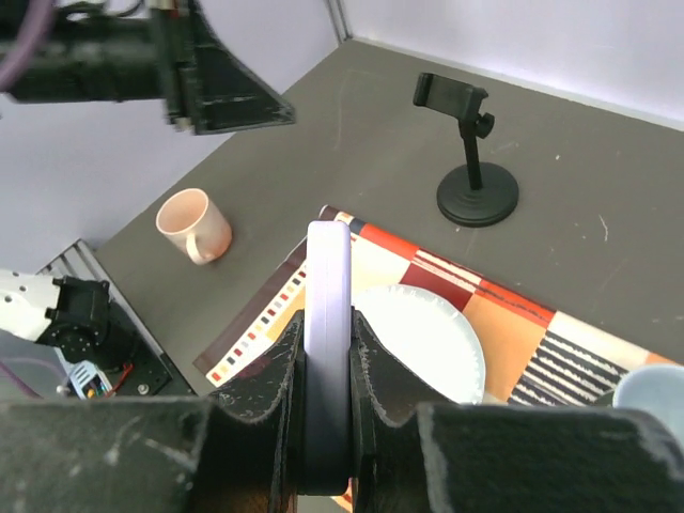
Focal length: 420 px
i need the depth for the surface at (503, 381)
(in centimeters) About 45.2 cm.
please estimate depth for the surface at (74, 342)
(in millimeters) Depth: 510 mm.
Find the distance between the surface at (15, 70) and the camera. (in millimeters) 272 mm or so.
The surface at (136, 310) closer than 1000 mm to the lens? Yes
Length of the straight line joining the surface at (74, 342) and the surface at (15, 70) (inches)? 13.7 in or so.
